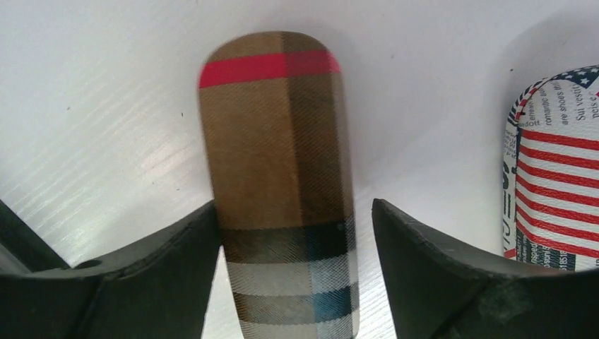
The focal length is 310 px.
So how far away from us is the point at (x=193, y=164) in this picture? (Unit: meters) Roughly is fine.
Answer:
around 0.15 m
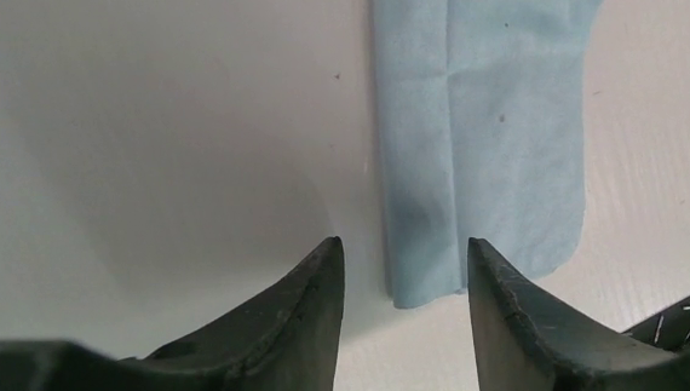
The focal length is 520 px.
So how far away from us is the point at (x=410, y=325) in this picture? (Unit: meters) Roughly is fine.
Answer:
around 0.16 m
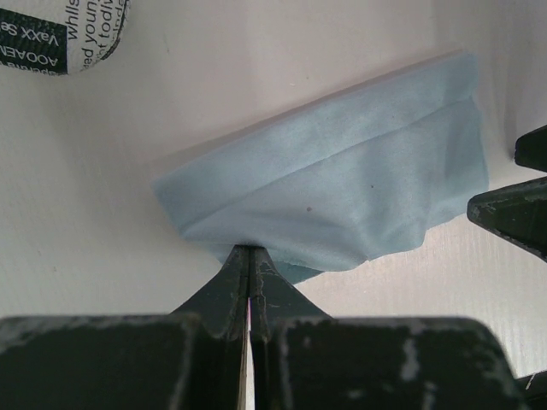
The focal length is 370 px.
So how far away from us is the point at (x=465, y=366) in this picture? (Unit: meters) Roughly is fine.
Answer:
around 0.03 m
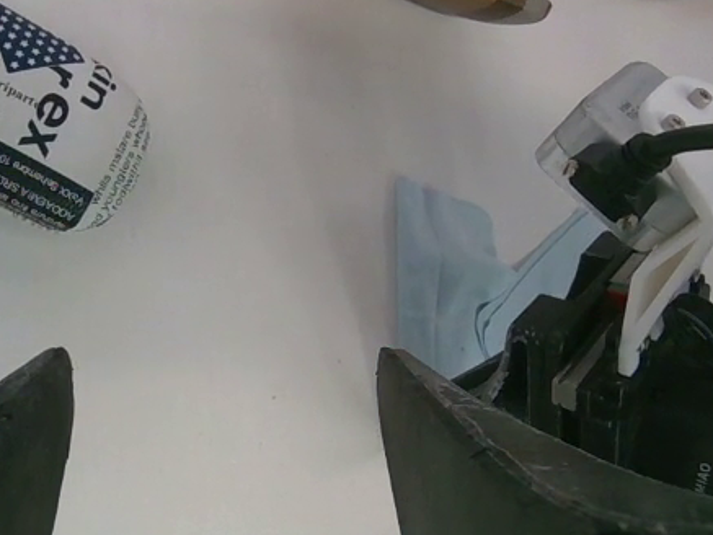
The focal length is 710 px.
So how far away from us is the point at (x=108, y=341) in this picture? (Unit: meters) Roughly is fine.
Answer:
around 0.25 m
